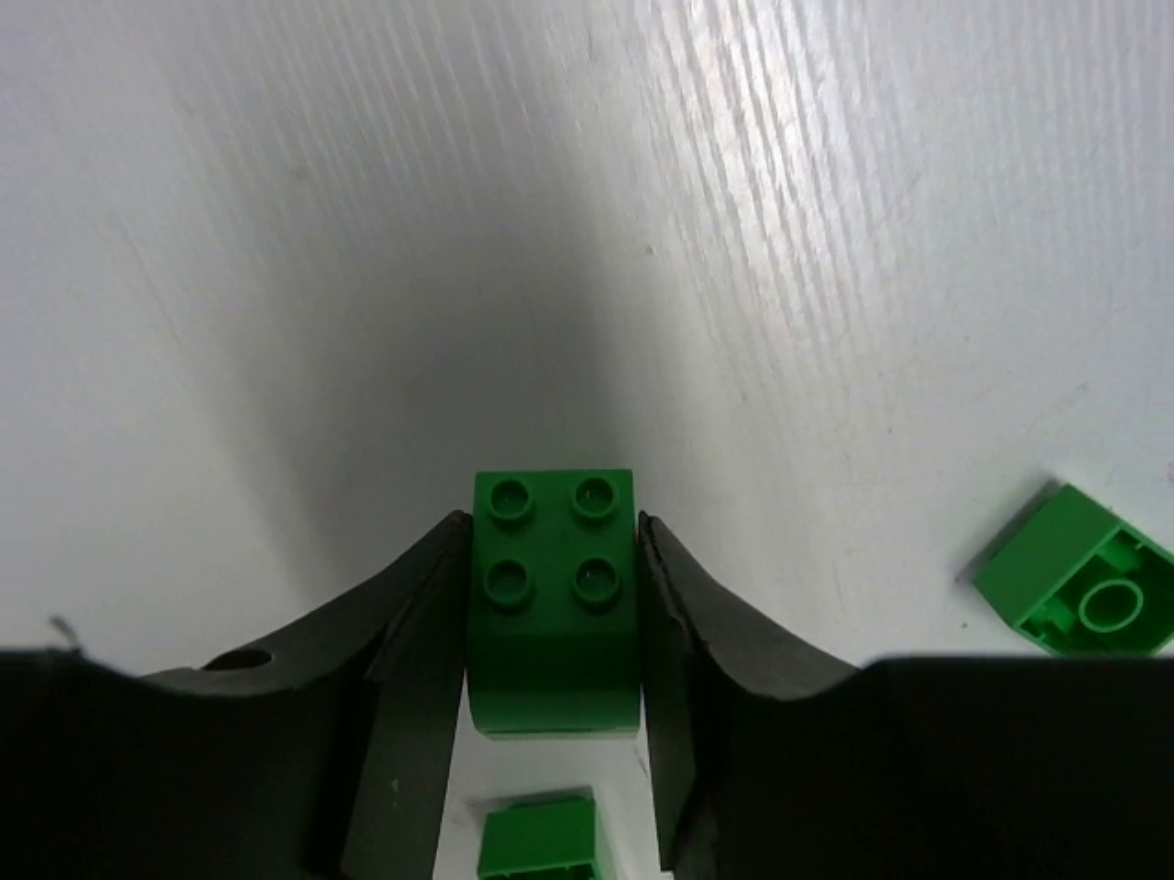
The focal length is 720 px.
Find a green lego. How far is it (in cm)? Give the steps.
Location: (553, 600)
Edges: (550, 471), (554, 731)
Size in the image = √((554 - 550)² + (731 - 471)²) = 260 px
Actual size ≈ 4.8 cm
Distance = focal length · actual size / size in the image = 720 · 4.8 / 260 = 13.3 cm
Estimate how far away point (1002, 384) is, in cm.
15.7
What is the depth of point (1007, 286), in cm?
14.9
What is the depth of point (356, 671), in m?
0.07
